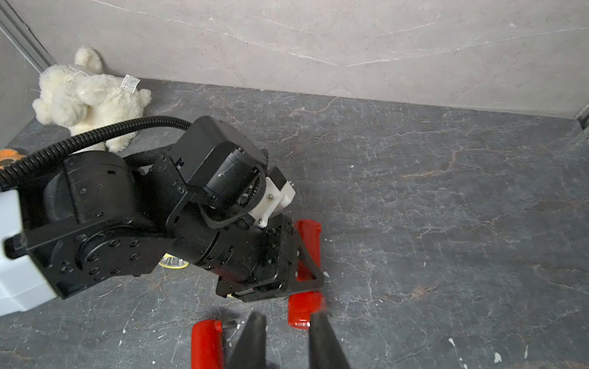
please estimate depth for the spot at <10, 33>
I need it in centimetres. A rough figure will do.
61 cm
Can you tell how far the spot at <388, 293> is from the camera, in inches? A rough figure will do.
15 in
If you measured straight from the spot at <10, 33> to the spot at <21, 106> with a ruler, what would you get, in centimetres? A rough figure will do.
16 cm
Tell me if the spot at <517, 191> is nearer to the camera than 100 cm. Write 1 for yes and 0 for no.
1
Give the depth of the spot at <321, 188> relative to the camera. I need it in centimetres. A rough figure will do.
47 cm
